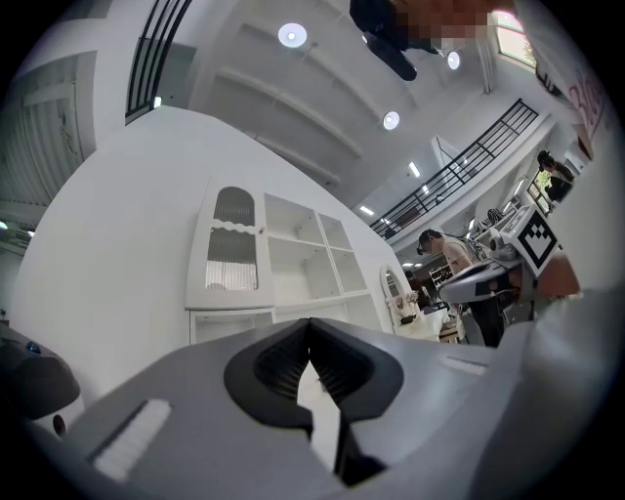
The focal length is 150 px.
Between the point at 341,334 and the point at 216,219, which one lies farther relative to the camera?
the point at 216,219

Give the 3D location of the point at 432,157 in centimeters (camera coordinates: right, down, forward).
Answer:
(498.9, -365.3, 438.2)

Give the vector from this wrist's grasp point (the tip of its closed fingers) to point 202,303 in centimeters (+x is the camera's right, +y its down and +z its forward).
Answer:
(-32.3, 11.2, 25.4)

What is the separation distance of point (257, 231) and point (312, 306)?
45.6 centimetres

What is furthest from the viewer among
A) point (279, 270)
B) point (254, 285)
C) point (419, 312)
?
point (419, 312)

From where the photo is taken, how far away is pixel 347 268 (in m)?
1.09

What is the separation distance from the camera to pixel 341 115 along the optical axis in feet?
12.30

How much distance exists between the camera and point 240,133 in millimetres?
1627

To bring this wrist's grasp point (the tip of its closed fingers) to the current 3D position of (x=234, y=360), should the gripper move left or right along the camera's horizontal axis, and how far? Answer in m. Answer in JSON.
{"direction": "left", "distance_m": 0.043}

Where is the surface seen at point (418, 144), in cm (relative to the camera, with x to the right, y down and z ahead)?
(396.8, -376.8, 395.5)

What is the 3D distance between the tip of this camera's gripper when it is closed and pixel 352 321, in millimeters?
1060

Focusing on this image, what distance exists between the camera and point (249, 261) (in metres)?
0.53

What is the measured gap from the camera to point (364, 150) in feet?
15.42

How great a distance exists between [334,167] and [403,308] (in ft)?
17.52

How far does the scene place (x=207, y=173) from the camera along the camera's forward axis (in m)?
0.91

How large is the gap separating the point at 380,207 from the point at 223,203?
23.094ft

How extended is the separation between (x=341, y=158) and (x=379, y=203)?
2704 millimetres

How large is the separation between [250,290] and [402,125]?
6.14 meters

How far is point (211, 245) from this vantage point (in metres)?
0.47

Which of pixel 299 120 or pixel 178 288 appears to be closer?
pixel 178 288

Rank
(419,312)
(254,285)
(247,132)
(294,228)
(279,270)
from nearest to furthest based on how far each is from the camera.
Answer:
(254,285) < (279,270) < (294,228) < (419,312) < (247,132)

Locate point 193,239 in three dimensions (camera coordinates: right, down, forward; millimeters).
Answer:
(-406, -27, 441)

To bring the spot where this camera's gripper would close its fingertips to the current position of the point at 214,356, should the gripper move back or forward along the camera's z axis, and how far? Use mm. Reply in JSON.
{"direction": "back", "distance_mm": 55}

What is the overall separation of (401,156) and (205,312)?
6.70 meters

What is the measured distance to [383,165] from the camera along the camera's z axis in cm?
497.2

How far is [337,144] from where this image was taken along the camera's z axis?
456.8cm

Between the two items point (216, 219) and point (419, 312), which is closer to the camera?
point (216, 219)
